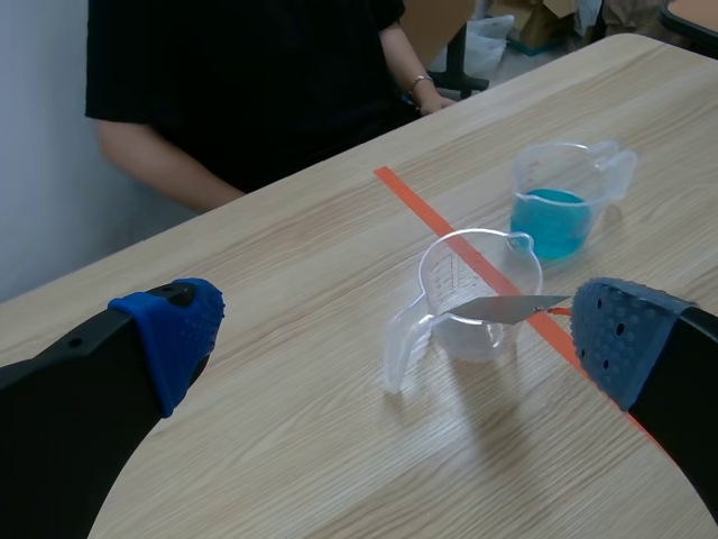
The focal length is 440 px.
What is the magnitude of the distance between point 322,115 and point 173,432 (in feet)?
1.815

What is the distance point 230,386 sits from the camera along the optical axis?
15.79 inches

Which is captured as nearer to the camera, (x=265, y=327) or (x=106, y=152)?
(x=265, y=327)

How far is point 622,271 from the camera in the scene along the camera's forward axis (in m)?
0.434

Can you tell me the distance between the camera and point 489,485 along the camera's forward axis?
0.326 metres

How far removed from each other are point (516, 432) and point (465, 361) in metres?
0.073

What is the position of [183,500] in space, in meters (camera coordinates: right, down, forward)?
(-0.140, 0.173, 0.342)

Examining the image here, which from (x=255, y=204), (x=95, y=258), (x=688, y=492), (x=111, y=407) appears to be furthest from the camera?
(x=95, y=258)

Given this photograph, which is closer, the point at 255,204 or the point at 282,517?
the point at 282,517

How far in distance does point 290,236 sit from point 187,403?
216mm

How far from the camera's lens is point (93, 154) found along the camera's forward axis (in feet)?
2.427

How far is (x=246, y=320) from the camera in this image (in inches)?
17.57

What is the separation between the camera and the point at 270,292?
0.467m

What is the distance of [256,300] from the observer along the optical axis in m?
0.462

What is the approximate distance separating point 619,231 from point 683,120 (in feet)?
0.795

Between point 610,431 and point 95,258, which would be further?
point 95,258

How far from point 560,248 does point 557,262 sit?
22 mm

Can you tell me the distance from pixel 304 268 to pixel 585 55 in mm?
590

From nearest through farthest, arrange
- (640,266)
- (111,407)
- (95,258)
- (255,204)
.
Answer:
(111,407)
(640,266)
(255,204)
(95,258)

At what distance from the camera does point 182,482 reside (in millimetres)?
351

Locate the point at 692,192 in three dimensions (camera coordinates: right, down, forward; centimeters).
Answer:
(37.2, -9.7, 49.1)

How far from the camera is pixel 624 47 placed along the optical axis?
0.705 meters

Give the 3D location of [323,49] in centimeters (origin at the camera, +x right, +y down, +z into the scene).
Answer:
(-6.2, -36.9, 70.9)
